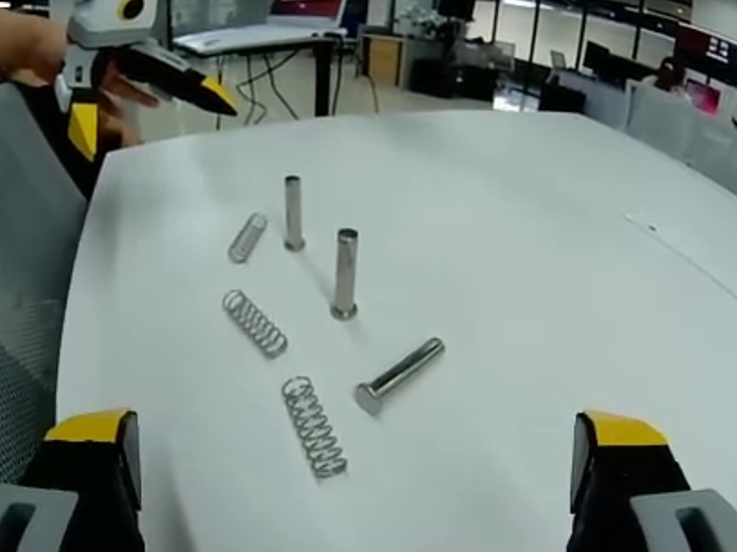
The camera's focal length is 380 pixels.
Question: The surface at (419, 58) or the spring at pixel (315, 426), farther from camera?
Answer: the surface at (419, 58)

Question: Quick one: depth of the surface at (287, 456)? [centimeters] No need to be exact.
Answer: 16 centimeters

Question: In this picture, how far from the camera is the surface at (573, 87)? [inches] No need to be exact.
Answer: 147 inches

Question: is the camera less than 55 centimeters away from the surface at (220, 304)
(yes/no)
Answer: yes

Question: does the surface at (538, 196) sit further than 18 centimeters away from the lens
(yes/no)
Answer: yes

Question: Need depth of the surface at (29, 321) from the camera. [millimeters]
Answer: 202 millimeters

